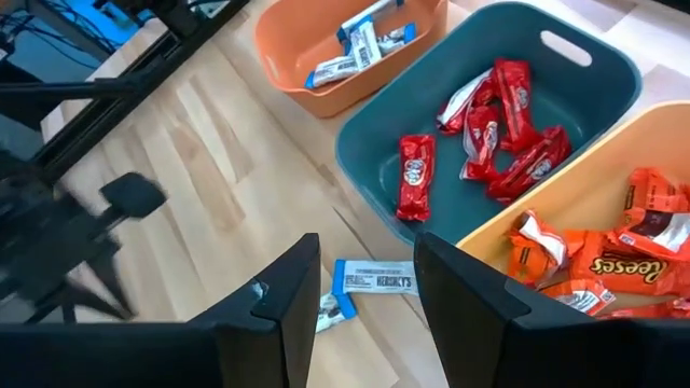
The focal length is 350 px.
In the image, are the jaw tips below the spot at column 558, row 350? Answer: No.
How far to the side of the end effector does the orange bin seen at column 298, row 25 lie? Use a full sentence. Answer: To line the gripper up with the orange bin seen at column 298, row 25, it needs to move 6.8 cm left.
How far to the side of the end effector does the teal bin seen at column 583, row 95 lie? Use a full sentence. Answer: To line the gripper up with the teal bin seen at column 583, row 95, it needs to move 18.8 cm right.
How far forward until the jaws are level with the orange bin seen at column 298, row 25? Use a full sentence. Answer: The forward distance from the fingertips along the tool axis to the orange bin seen at column 298, row 25 is 38.5 cm.
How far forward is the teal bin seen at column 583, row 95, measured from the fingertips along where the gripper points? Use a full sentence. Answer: Looking down the gripper's axis, the fingertips are behind the teal bin seen at column 583, row 95 by 20.0 cm.
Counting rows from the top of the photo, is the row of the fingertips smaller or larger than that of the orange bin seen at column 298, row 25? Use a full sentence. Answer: The row number is larger for the fingertips.
